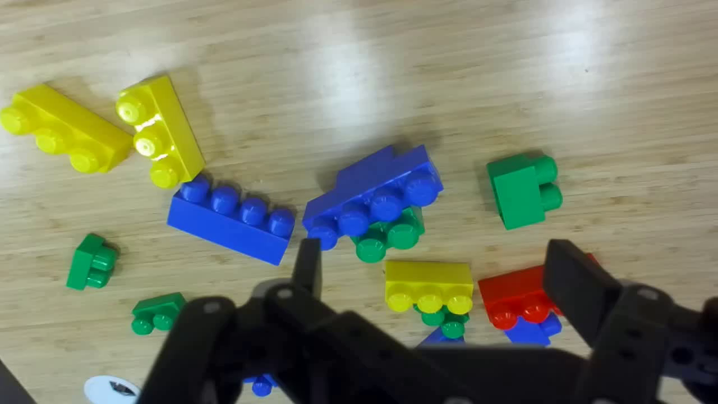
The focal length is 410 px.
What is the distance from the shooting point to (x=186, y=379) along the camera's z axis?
83 mm

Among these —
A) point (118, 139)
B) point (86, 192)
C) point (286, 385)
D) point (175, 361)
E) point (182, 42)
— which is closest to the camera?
point (175, 361)

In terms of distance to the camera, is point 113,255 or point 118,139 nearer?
point 118,139

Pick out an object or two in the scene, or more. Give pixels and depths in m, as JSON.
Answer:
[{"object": "blue brick", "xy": [230, 224], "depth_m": 0.432}, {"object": "green brick", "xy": [395, 233], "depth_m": 0.346}, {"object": "red brick", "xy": [513, 294], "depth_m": 0.452}, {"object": "yellow brick", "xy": [429, 280], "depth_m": 0.450}]

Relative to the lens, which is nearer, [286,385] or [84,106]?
[286,385]

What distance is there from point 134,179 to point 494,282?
41.9 cm

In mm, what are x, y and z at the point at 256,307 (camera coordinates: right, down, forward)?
(-29, 29, 116)

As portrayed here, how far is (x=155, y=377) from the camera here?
0.084 meters

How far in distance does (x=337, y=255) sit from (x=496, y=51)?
0.893 feet

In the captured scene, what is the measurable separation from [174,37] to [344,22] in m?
0.154

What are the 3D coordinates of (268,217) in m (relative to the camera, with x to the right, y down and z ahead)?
(-0.099, 0.015, 0.452)

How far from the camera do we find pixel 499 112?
389 mm

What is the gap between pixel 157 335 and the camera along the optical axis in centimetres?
56.8

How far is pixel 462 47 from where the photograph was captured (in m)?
0.363

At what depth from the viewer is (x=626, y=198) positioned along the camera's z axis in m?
0.429

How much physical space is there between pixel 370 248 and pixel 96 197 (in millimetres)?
325

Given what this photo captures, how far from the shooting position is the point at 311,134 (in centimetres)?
41.1

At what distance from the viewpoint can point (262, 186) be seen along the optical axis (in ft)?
1.451
